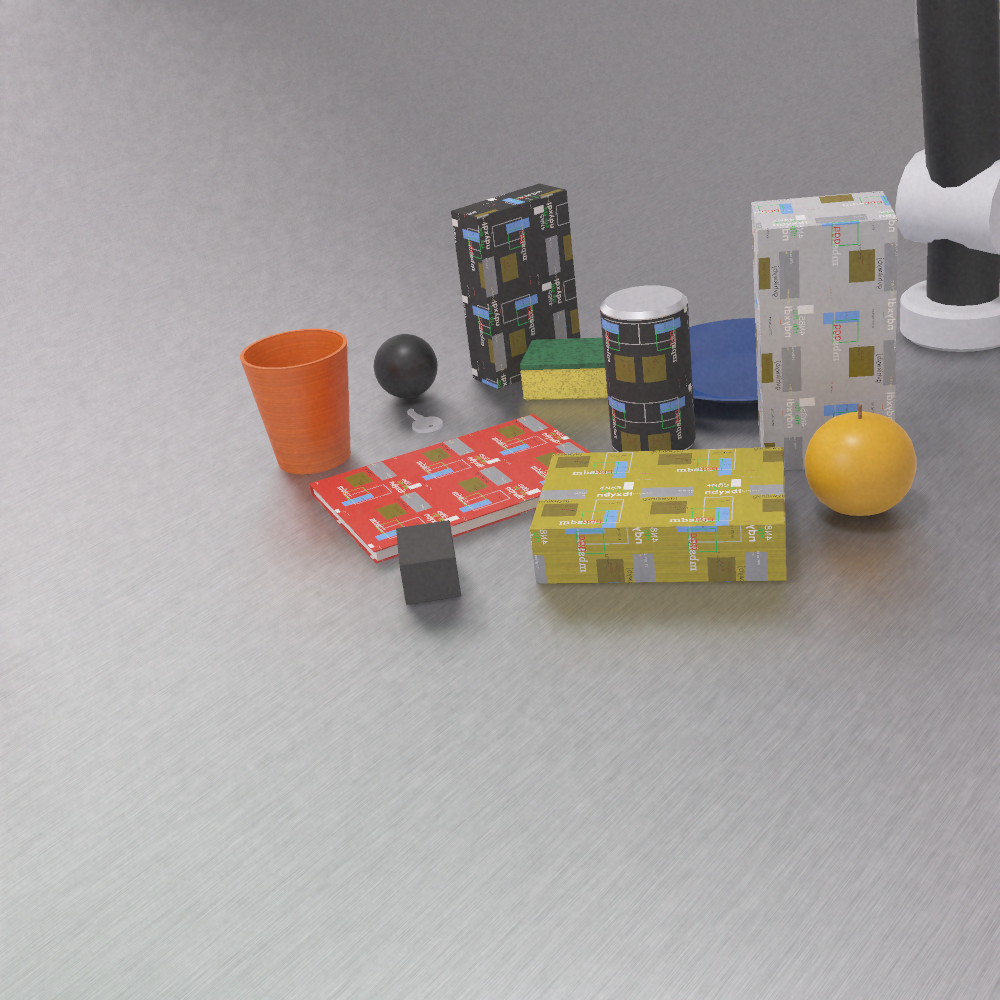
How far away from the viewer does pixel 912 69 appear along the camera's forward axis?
2219 millimetres

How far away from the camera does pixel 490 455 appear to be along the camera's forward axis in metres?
1.110

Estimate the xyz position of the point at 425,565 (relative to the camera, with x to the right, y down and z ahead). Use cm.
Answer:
(-4.9, 4.3, 92.9)

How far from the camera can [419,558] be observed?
931 millimetres

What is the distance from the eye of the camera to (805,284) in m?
0.983

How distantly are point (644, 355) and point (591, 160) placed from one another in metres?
0.963

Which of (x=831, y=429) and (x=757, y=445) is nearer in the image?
(x=831, y=429)

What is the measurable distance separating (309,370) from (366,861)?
1.558ft

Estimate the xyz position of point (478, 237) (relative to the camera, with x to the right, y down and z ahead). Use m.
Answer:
(-0.018, -0.221, 1.191)

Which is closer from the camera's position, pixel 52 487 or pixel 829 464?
pixel 829 464

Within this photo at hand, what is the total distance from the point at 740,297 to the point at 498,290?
295 mm

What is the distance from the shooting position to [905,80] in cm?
215.6

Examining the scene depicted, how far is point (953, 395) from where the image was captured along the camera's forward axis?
113.5cm

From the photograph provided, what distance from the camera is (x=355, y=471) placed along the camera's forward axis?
111.3 cm

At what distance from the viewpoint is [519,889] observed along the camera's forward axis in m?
0.689

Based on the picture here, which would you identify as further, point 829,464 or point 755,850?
point 829,464

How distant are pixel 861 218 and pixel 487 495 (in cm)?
32.9
